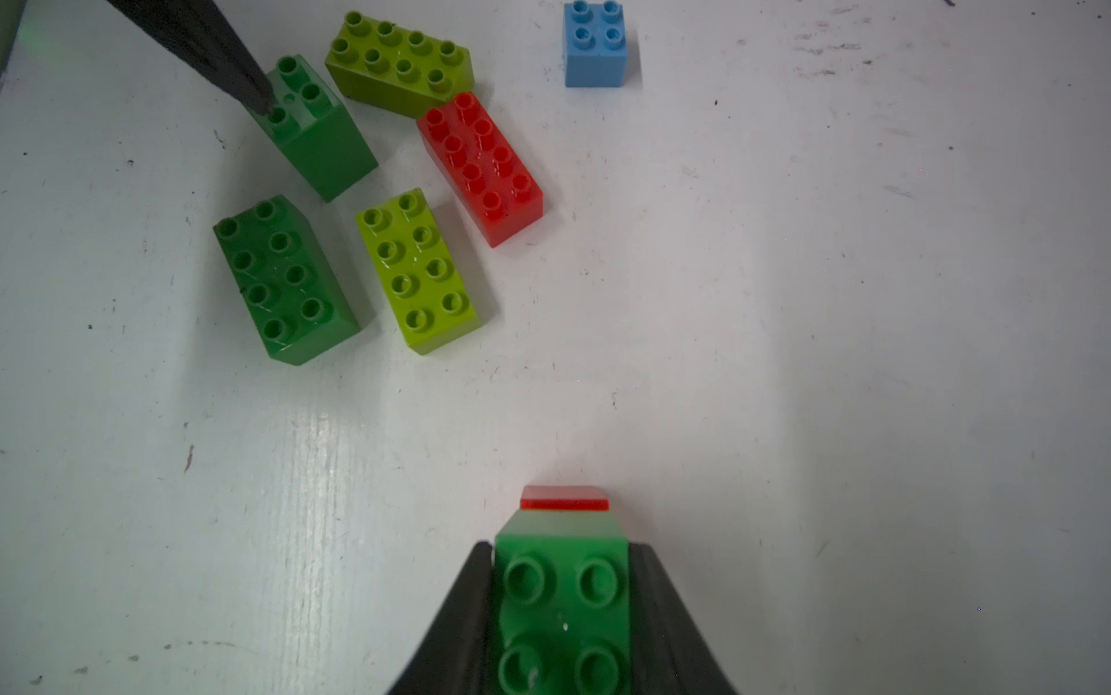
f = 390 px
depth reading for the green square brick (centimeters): 16.3
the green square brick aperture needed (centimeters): 3.2
